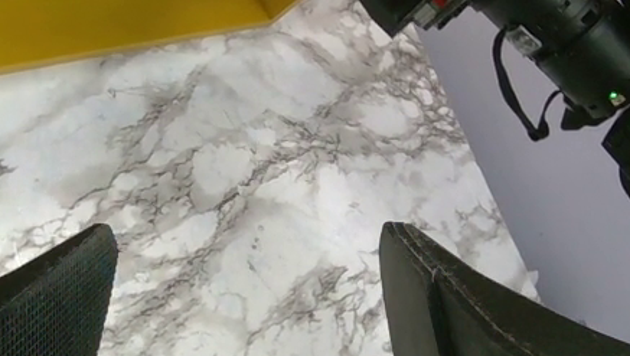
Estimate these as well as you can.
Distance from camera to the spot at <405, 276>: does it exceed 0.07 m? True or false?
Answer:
True
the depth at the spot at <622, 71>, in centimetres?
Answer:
35.9 cm from the camera.
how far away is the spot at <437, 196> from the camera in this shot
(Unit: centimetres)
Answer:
Estimated at 72.3 cm.
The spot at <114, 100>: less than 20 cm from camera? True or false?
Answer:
False
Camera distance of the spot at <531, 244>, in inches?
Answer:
About 33.1 in.
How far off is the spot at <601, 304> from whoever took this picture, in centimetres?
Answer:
It's about 80.5 cm away.
